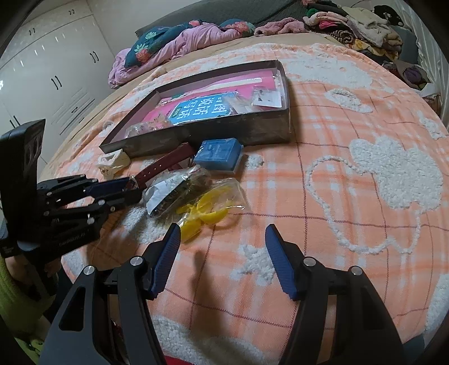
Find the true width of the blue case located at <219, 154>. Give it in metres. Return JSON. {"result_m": 0.045}
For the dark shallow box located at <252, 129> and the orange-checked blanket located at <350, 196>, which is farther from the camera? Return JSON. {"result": "dark shallow box"}
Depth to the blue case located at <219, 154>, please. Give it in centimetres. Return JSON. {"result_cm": 16.0}
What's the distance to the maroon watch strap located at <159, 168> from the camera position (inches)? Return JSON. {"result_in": 6.8}
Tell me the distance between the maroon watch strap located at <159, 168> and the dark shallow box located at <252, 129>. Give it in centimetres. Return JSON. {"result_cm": 10.4}
